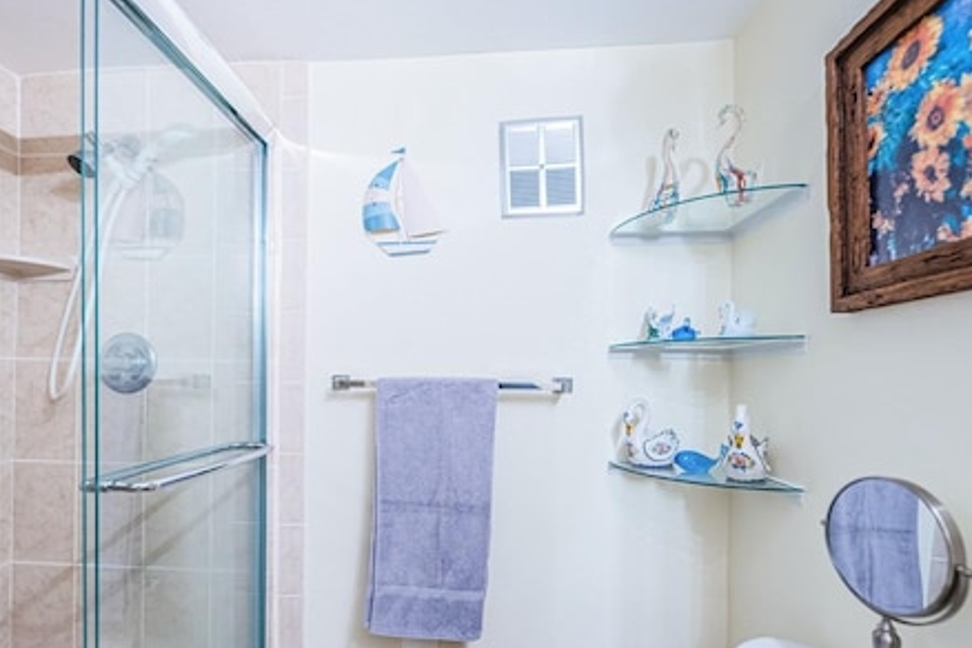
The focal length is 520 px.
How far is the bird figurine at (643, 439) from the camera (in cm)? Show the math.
Edges: (644, 402), (644, 468)
Physical size: about 16.4 cm
Size in the image = 468 - 402 = 66 px
Distance = focal length * physical size / size in the image = 520 * 16.4 / 66 = 129.2 cm
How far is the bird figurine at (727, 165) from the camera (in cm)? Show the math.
Edges: (724, 104), (740, 205)
Physical size: about 23.3 cm
Size in the image = sqrt((740 - 724)^2 + (205 - 104)^2) = 102 px
Distance = focal length * physical size / size in the image = 520 * 23.3 / 102 = 118.8 cm
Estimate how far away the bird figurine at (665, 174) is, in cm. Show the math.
Edges: (675, 129), (660, 209)
Physical size: about 19.7 cm
Size in the image = sqrt((675 - 660)^2 + (209 - 129)^2) = 81 px
Distance = focal length * physical size / size in the image = 520 * 19.7 / 81 = 126.5 cm
